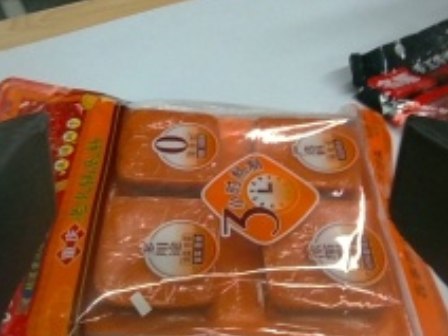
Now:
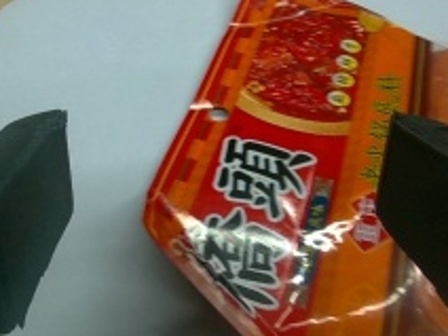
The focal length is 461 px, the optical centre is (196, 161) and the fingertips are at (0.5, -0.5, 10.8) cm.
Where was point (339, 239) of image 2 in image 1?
[51, 262]
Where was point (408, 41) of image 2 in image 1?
[110, 110]
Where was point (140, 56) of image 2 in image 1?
out of view
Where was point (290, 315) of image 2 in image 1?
[15, 322]
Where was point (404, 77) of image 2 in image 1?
[105, 137]
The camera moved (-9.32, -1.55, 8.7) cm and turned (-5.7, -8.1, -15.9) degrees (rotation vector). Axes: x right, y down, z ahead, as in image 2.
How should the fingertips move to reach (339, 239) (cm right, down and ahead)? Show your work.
Same point in image 1: (51, 262)
Lens distortion: small
With the camera's turn undone = (51, 262) rotated by (5.7, 8.1, 15.9) degrees = (106, 180)
Disparity in x = 106 - 339 = -233 px
Pixels from centre = 106 - 196 = -90 px
Depth = (focal length * move right - pixels from centre * move ahead) / disparity = (461 * (-9.32) - (-90) * 8.7) / (-233) = (-4296.52 - (-783)) / (-233) = -3513.52 / (-233) = 15.1 cm
Right of the camera = (x - centre x) * depth / focal length = (339 - 196) * 15.1 / 461 = 4.7 cm
Down from the camera = (y - centre y) * depth / focal length = (239 - 161) * 15.1 / 461 = 2.6 cm
Offset = (right, down, depth) - fingertips = (4.7, 2.6, 15.1) - (0.5, -0.5, 10.8) = (4.2, 3.1, 4.3) cm
Between the fingers? no
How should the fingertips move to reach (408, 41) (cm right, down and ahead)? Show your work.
Same point in image 1: (110, 110)
Lens distortion: small
With the camera's turn undone = (110, 110) rotated by (5.7, 8.1, 15.9) degrees = (198, 52)
Disparity in x = 198 - 408 = -210 px
Pixels from centre = 198 - 196 = 2 px
Depth = (focal length * move right - pixels from centre * move ahead) / disparity = (461 * (-9.32) - 2 * 8.7) / (-210) = (-4296.52 - 17.4) / (-210) = -4313.92 / (-210) = 20.5 cm
Right of the camera = (x - centre x) * depth / focal length = (408 - 196) * 20.5 / 461 = 9.4 cm
Down from the camera = (y - centre y) * depth / focal length = (41 - 161) * 20.5 / 461 = -5.3 cm
Offset = (right, down, depth) - fingertips = (9.4, -5.3, 20.5) - (0.5, -0.5, 10.8) = (8.9, -4.8, 9.7) cm
Between the fingers? no
